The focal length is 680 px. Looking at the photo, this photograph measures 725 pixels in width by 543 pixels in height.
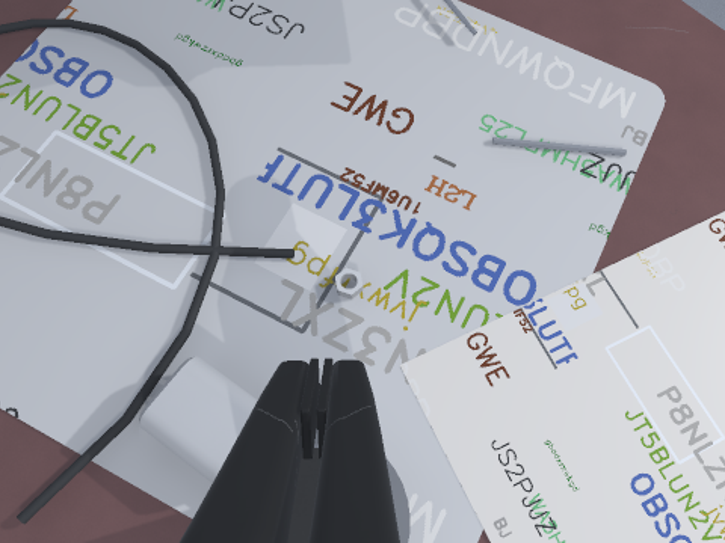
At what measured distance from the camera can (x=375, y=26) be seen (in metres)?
0.410

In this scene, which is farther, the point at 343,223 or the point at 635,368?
the point at 343,223

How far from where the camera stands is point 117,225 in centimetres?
35.5

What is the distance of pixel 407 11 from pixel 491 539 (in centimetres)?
30.2

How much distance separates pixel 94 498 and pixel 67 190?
0.158 meters

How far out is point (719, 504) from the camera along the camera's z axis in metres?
0.305

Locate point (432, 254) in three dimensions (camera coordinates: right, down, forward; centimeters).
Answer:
(3.6, -0.9, 35.2)

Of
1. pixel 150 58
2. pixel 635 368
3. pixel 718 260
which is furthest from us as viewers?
pixel 150 58

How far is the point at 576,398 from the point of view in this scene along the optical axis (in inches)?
12.72

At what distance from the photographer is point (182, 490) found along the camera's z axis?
0.305m

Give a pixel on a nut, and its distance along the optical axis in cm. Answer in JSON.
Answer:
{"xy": [349, 275], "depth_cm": 34.2}

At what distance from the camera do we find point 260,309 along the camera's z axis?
339 mm

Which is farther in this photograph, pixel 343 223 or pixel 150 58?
pixel 150 58

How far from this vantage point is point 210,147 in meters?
0.369

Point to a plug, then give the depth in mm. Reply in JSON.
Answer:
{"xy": [198, 415], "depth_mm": 292}

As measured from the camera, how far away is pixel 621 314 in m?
0.340

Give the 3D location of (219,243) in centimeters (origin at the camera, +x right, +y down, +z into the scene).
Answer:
(-7.2, -1.4, 34.9)

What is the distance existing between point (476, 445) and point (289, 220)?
147 millimetres

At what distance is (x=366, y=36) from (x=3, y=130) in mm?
209
